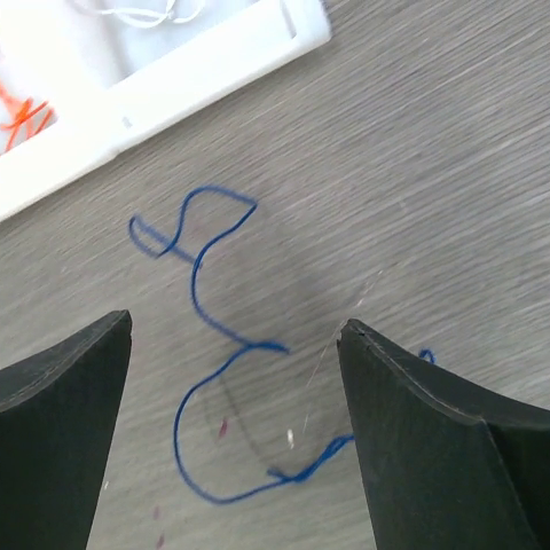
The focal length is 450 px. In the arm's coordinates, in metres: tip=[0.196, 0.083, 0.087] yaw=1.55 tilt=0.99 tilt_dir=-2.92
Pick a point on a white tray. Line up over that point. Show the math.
White tray: at (85, 73)
Going straight down, the gripper lands at: (289, 322)
Gap right in the image: about -0.081 m
Gap up in the image: about 0.113 m
Image right, in the arm's axes = (cos(yaw), sin(yaw)) = (cos(1.55), sin(1.55)) = (0.021, 1.000)
Image up, in the arm's axes = (-sin(yaw), cos(yaw)) = (-1.000, 0.021)
Move = gap right * image right + gap up * image up = -0.081 * (0.021, 1.000) + 0.113 * (-1.000, 0.021) = (-0.115, -0.079) m
New position = tip + move = (0.196, 0.083) + (-0.115, -0.079) = (0.081, 0.004) m
Length of the move = sqrt((-0.115)^2 + (-0.079)^2) = 0.140 m
Lined up before moving (within 0.02 m)? 0.140 >= 0.02, so no
